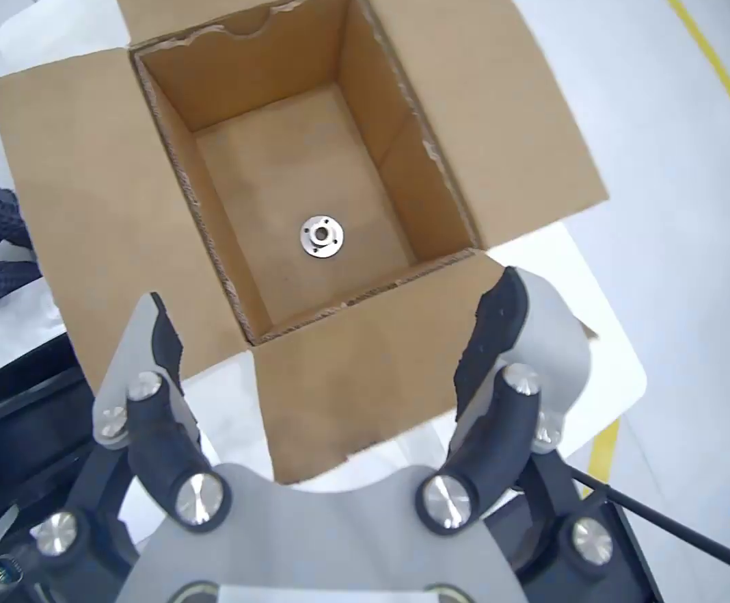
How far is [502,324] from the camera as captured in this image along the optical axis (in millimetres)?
93

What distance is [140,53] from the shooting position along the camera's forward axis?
0.844 ft

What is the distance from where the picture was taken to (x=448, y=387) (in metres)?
0.218

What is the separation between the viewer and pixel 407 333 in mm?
257

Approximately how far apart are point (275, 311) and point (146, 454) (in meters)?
0.370

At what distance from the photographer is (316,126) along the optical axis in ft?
1.421

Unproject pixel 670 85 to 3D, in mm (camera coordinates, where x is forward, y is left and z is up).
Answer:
(1388, -1426, 991)

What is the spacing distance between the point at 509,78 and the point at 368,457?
0.474 m

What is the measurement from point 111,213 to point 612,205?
5.375ft

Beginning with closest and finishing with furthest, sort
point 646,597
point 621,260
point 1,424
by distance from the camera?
point 1,424, point 646,597, point 621,260

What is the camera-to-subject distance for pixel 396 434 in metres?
0.204

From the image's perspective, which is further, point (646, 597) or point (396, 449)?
point (646, 597)

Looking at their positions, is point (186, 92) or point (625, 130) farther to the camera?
point (625, 130)

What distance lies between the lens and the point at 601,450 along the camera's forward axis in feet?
4.190

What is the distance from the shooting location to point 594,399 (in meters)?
0.512

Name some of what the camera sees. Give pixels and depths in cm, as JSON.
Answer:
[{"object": "box", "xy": [388, 151], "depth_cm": 39.4}, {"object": "flange", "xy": [321, 235], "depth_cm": 42.9}]

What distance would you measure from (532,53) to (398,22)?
130mm

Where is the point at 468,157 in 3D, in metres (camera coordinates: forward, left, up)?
(0.297, -0.096, 0.134)
